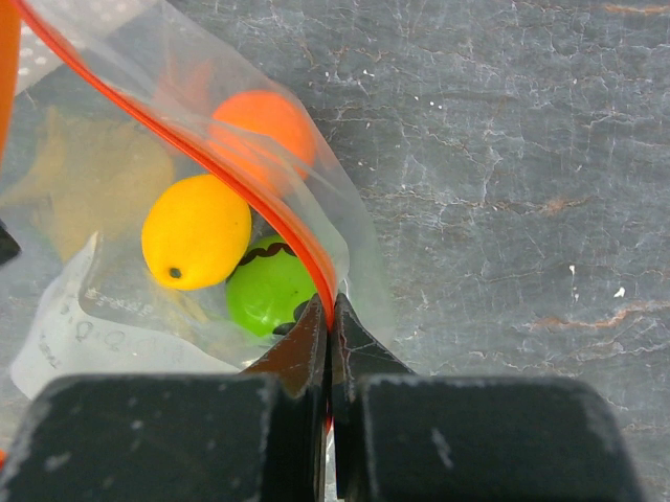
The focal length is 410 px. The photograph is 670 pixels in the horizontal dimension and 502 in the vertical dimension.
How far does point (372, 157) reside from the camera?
338 millimetres

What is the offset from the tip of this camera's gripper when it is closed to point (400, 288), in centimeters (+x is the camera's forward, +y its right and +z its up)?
(19.5, 5.7, -1.3)

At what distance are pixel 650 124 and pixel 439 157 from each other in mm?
182

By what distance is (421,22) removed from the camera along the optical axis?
1.090 ft

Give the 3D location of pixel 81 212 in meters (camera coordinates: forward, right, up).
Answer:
(0.338, -0.212, 0.033)

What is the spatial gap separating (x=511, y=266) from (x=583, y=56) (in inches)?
7.24

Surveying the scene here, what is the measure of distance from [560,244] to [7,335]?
47.4 cm

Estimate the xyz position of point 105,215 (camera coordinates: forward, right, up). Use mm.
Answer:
(339, -192, 30)

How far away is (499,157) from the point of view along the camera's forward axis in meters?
0.340

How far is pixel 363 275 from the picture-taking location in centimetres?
34.4

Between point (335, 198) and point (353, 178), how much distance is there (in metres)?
0.022

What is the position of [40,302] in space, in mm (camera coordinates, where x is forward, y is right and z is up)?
(341, -249, -43)

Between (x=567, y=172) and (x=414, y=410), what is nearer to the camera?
(x=414, y=410)

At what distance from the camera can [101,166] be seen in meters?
0.335

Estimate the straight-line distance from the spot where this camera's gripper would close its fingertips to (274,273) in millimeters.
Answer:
134

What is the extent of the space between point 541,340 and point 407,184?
177 mm

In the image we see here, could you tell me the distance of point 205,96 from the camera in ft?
1.101

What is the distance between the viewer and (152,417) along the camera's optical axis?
0.106ft

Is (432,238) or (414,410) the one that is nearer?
(414,410)

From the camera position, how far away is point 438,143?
338 millimetres

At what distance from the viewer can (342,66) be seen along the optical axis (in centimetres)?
33.3

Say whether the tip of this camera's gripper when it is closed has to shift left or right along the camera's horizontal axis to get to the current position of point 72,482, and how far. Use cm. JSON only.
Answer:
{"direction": "left", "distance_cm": 1.7}

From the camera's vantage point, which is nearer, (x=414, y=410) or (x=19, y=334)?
(x=414, y=410)

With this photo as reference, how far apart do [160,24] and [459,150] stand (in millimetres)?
265

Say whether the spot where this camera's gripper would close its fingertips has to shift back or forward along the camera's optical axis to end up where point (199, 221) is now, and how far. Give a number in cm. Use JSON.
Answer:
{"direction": "forward", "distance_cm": 9.1}
